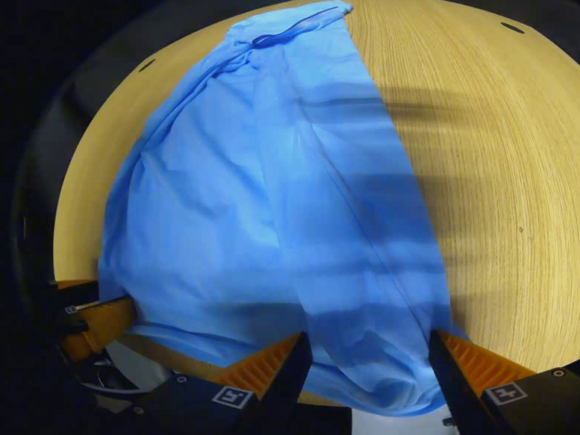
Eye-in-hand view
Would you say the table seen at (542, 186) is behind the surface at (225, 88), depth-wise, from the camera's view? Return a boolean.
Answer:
false
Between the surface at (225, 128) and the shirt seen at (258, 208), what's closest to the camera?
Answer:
the shirt seen at (258, 208)
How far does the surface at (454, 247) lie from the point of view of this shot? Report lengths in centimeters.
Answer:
approximately 12.4 cm
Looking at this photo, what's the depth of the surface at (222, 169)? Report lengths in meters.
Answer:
approximately 0.180 m
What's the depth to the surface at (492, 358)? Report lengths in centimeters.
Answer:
approximately 6.5 cm
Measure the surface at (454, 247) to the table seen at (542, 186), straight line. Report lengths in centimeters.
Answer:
approximately 10.1 cm
